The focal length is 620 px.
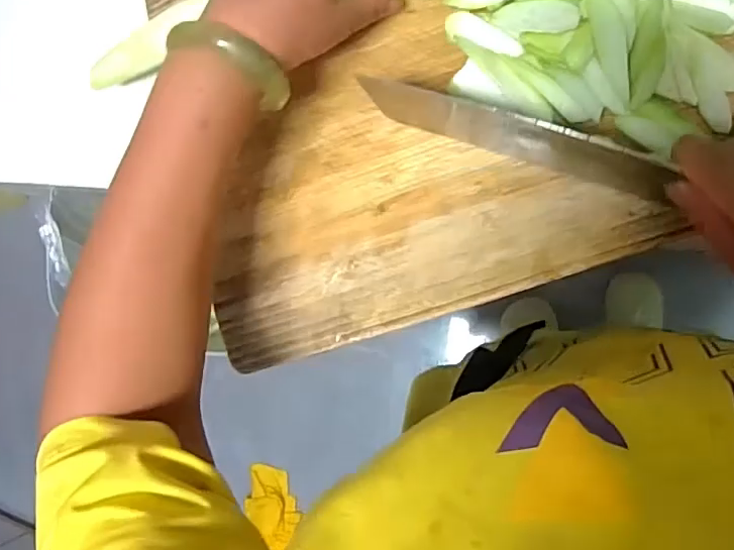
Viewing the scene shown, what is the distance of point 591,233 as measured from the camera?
0.337 meters

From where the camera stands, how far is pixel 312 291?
14.81 inches

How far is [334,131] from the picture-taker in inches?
14.63

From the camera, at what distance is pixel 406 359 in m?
1.272

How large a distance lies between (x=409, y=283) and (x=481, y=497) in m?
0.173

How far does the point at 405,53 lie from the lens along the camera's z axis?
36.2cm

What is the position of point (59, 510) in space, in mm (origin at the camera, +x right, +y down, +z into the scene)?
(-126, 93, 216)

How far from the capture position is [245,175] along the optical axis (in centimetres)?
38.3

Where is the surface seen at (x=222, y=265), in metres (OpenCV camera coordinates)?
(-0.092, -0.006, 0.388)

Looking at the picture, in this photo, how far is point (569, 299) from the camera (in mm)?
1324

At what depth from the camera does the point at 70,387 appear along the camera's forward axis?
0.864 feet

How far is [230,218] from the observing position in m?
0.385

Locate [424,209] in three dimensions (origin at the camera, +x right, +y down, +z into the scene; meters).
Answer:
(0.033, -0.038, 0.361)

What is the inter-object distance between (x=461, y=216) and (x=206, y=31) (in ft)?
0.575
